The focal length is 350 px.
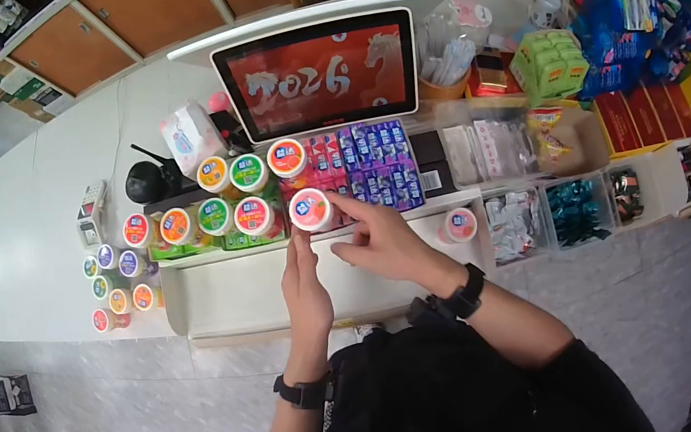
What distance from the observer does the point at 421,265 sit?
0.360m

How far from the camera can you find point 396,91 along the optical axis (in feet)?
1.503

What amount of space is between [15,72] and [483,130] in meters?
2.313

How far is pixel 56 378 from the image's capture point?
1.516 metres

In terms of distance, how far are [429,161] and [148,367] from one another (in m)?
1.705

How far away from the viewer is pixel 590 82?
52.7 centimetres

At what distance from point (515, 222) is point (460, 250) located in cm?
18.1

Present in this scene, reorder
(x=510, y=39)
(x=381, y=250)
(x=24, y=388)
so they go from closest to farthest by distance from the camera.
1. (x=381, y=250)
2. (x=510, y=39)
3. (x=24, y=388)

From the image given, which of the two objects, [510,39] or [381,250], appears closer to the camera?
[381,250]

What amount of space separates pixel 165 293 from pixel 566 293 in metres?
1.686

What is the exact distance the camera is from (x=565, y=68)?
18.92 inches

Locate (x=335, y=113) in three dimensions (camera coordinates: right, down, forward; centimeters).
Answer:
(-1.1, -14.9, 48.9)

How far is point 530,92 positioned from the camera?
542 millimetres

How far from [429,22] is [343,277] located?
460 mm

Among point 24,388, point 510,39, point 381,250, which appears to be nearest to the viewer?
point 381,250

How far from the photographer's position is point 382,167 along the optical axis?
0.555 m

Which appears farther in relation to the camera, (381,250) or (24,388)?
(24,388)

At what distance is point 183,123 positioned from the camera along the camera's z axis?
54.1 cm

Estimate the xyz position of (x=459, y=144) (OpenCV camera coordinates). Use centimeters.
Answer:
(21.8, -13.4, 61.9)

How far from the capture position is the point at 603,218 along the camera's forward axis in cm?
67.5

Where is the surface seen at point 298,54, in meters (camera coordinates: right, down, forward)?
(-0.085, -0.326, 0.637)

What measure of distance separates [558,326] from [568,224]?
0.476m
